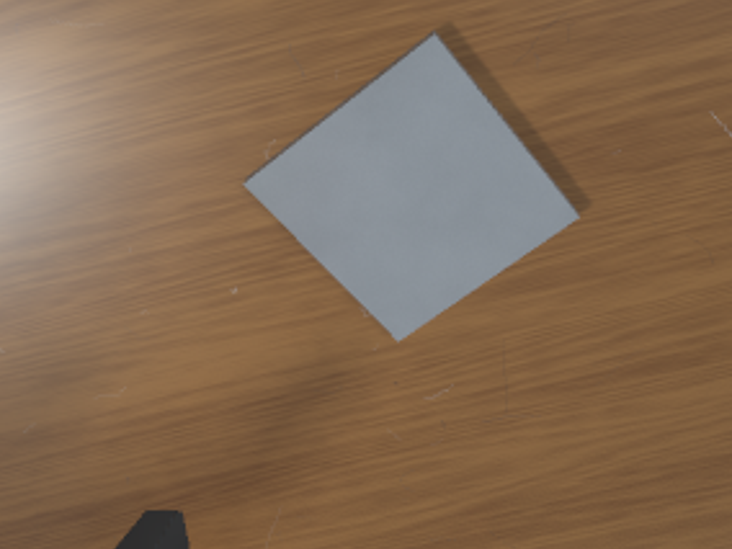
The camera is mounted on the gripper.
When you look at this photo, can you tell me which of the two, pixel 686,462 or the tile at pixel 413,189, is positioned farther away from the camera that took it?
Pixel 686,462 is farther.

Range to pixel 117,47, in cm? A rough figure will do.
Somewhere near 26 cm.

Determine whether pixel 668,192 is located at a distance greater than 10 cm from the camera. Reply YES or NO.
YES

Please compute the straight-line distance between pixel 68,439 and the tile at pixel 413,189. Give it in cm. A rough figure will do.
About 16 cm apart.

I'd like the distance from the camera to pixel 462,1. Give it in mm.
About 245 mm from the camera.

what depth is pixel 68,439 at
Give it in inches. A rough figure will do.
The depth is 13 in.

